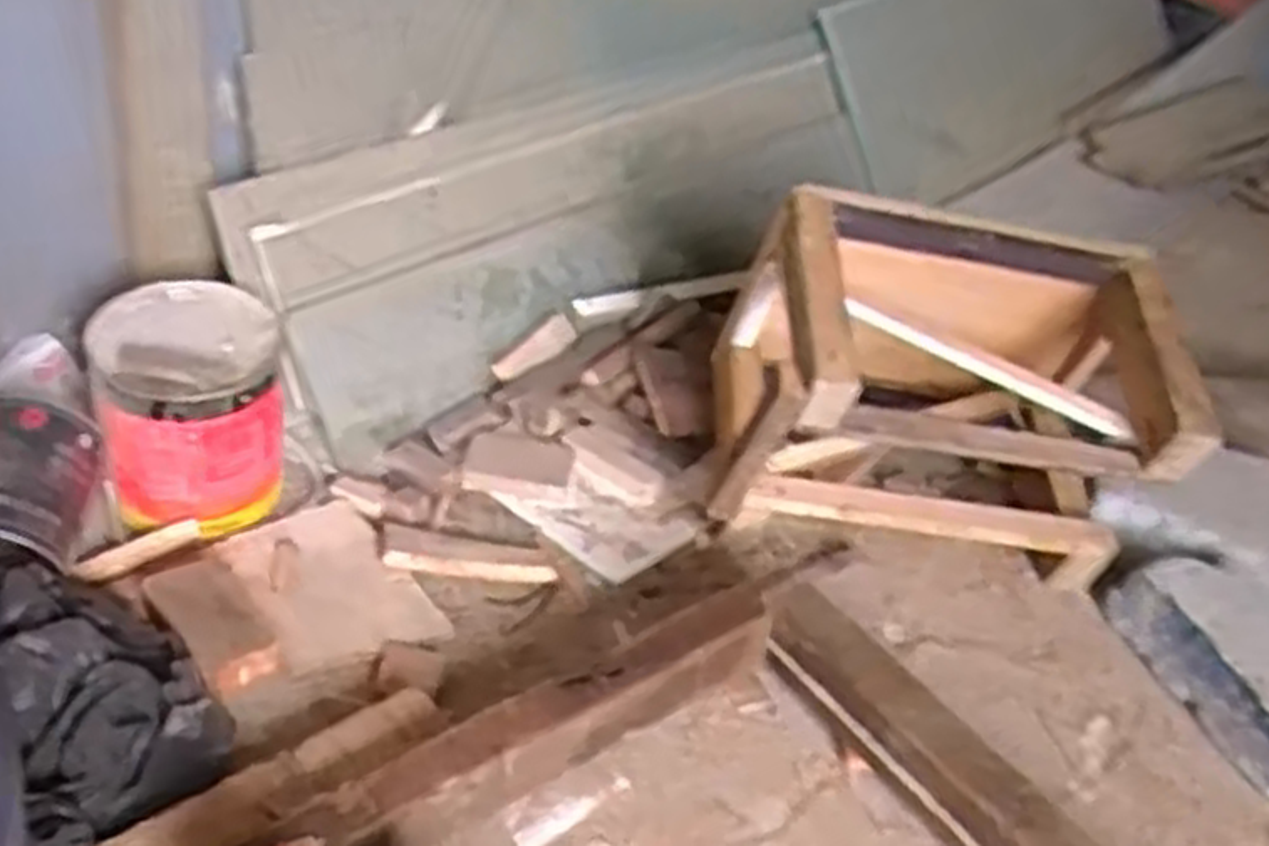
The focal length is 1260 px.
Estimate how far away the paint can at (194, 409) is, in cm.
103.9
